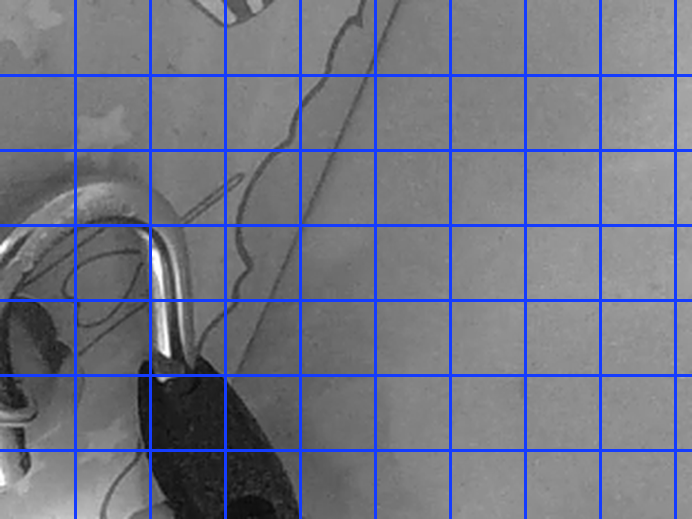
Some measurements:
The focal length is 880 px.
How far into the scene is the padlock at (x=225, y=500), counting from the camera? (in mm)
88 millimetres
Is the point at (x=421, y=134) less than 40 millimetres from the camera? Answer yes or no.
No
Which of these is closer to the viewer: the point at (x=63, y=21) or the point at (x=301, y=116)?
The point at (x=63, y=21)
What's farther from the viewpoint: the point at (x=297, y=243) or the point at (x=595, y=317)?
The point at (x=297, y=243)
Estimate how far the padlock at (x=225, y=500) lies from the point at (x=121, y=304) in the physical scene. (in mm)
24 millimetres
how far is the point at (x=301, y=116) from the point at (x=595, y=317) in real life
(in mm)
38 millimetres
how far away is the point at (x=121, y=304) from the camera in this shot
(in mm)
95 millimetres
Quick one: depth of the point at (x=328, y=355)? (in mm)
111 millimetres
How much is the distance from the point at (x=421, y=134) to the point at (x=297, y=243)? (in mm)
22 millimetres
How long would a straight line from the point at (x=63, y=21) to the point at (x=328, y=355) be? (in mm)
55 millimetres
